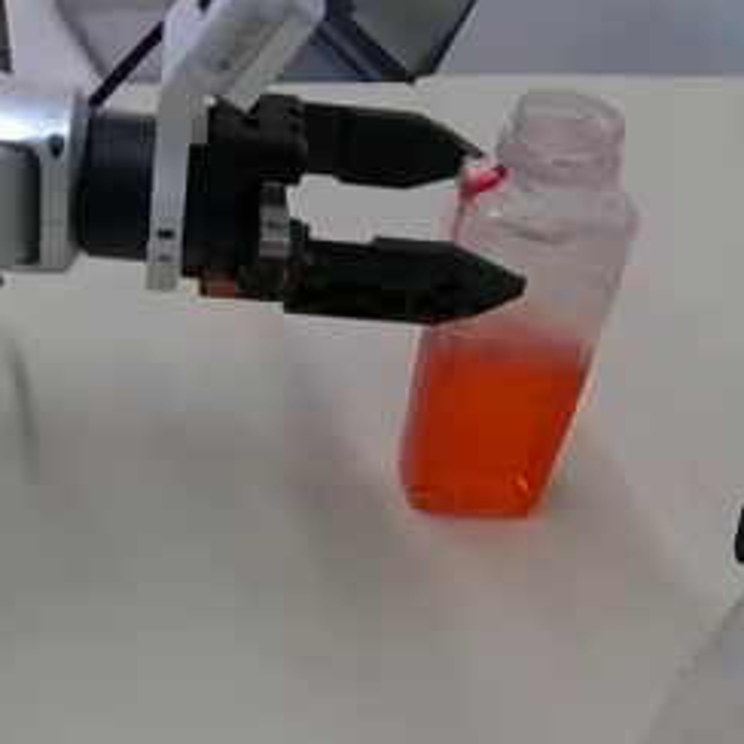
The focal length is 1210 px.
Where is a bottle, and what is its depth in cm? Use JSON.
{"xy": [501, 376], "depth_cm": 40.7}
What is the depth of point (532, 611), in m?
0.417
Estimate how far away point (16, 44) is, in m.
1.046
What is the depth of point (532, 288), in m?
0.384
